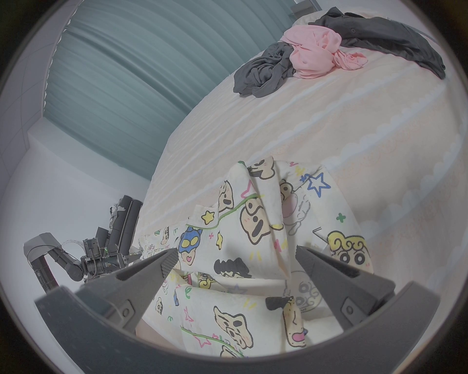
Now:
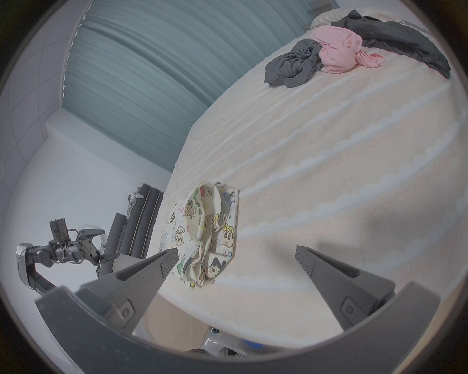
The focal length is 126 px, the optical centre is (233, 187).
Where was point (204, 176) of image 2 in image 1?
[171, 198]
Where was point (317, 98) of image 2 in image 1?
[285, 110]
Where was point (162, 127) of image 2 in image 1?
[142, 136]
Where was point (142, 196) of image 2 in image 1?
[123, 209]
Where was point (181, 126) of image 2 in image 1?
[161, 135]
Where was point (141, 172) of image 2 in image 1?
[123, 184]
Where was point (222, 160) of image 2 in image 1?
[187, 182]
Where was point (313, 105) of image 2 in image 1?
[278, 120]
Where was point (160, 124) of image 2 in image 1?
[139, 133]
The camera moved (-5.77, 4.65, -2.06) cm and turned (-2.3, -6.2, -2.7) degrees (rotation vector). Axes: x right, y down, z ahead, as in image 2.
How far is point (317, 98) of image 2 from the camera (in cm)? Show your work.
Same point in image 1: (285, 110)
Lens distortion: too large to triangulate
Depth by eye ≈ 20.3 cm
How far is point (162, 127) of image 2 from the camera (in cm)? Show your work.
Same point in image 1: (142, 136)
Lens distortion: too large to triangulate
Depth by eye ≈ 160.0 cm
